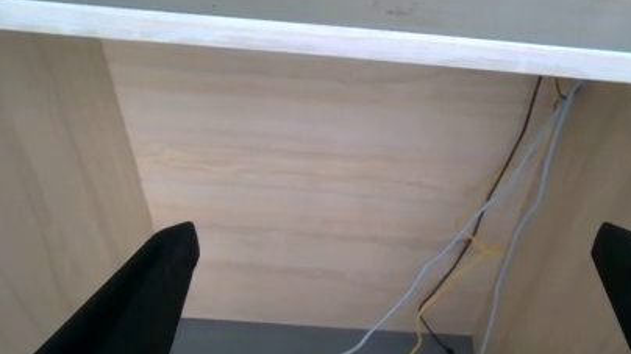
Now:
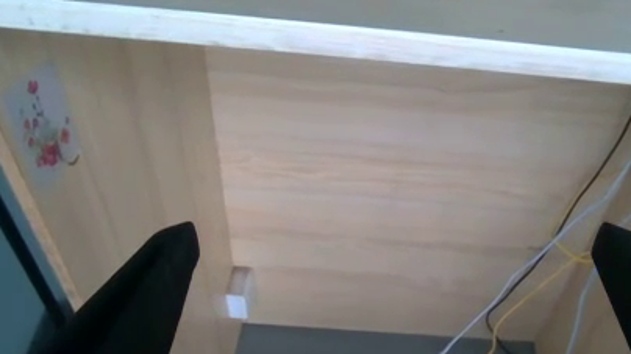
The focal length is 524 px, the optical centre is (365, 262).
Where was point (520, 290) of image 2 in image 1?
[450, 284]
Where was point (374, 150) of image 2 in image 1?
[282, 142]
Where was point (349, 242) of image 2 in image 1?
[272, 235]
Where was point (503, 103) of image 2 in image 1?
[403, 94]
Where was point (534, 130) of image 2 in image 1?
[438, 121]
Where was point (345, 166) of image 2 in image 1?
[257, 158]
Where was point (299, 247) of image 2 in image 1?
[224, 239]
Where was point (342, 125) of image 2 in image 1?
[248, 117]
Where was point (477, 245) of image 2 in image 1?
[399, 238]
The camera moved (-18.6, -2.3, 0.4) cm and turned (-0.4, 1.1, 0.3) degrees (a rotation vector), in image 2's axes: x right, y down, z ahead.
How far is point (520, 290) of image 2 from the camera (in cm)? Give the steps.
Match in image 1: (450, 284)
Lens distortion: small
With the camera's turn undone = (450, 284) rotated by (0.4, -1.1, -0.3) degrees = (440, 280)
Disparity in x = 440 − 520 = -80 px
Pixels from centre = 440 − 365 = 75 px
Depth = (focal length × move right − pixels from centre × move ahead) / disparity = (524 × (-18.6) − 75 × 0.4) / (-80) = (-9746.4 − 30) / (-80) = -9776.4 / (-80) = 122.2 cm
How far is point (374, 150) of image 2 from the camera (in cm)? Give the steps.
Match in image 1: (282, 142)
Lens distortion: small
With the camera's turn undone = (282, 142) rotated by (0.4, -1.1, -0.3) degrees = (271, 138)
Disparity in x = 271 − 374 = -103 px
Pixels from centre = 271 − 365 = -94 px
Depth = (focal length × move right − pixels from centre × move ahead) / disparity = (524 × (-18.6) − (-94) × 0.4) / (-103) = (-9746.4 − (-37.6)) / (-103) = -9708.8 / (-103) = 94.3 cm
